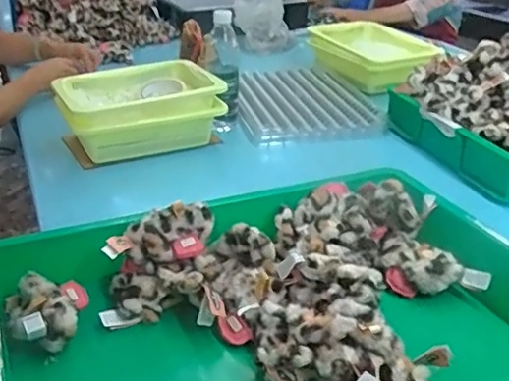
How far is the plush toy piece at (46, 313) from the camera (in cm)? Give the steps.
Endpoints: (8, 296), (71, 338)
Real size ≈ 7.9 cm
Size in pixels = sqrt((71 - 8)^2 + (338 - 296)^2) = 76 px
Focal length ≈ 590 px
Depth = focal length * real size / size in pixels = 590 * 7.9 / 76 = 61.3 cm
